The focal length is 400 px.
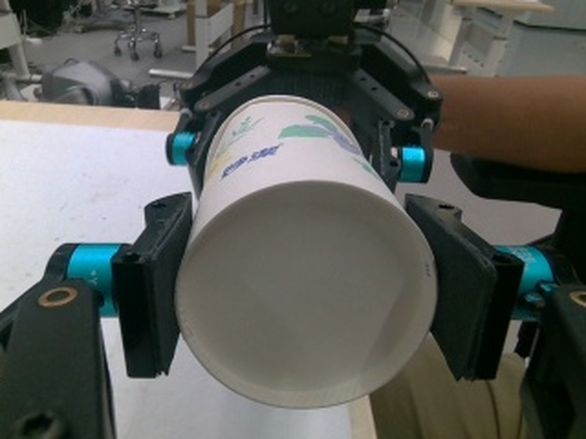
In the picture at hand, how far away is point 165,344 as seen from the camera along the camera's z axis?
80 mm

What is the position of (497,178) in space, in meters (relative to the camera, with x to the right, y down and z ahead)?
(0.172, -0.035, 0.351)

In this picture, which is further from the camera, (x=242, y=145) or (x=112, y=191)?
(x=112, y=191)

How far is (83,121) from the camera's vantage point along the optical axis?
20.41 inches

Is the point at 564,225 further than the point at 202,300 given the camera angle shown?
Yes

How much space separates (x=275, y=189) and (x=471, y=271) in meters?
0.04

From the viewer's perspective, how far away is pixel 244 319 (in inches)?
3.22

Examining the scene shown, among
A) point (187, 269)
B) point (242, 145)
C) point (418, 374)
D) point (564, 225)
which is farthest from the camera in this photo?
point (564, 225)

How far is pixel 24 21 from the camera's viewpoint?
3.08 m

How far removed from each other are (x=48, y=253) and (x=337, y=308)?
0.29 metres

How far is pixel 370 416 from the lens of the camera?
8.92 inches

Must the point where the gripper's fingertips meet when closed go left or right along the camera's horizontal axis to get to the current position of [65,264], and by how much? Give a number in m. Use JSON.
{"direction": "left", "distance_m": 0.047}

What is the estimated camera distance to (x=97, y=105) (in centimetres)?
176.5

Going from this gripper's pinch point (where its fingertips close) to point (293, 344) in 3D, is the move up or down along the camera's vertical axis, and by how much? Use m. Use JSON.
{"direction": "down", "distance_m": 0.019}

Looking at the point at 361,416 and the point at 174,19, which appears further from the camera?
the point at 174,19

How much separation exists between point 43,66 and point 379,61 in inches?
120.95

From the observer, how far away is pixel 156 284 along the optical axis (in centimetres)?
7.5

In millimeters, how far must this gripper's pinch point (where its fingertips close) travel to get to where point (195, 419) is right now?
150

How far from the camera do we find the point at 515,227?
56.10 inches

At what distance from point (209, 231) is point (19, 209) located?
0.35m

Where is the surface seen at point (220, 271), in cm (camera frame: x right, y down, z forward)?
(-1.5, 1.0, 7.9)

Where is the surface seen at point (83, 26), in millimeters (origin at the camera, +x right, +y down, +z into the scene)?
(-1976, -1822, 3574)

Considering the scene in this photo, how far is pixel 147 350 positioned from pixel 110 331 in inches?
7.74

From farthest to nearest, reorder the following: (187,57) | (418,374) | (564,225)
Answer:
(187,57), (564,225), (418,374)

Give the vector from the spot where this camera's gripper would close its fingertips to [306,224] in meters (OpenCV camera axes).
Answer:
(0.002, -0.006, -0.037)

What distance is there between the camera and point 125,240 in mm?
320

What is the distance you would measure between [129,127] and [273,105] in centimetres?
43.5
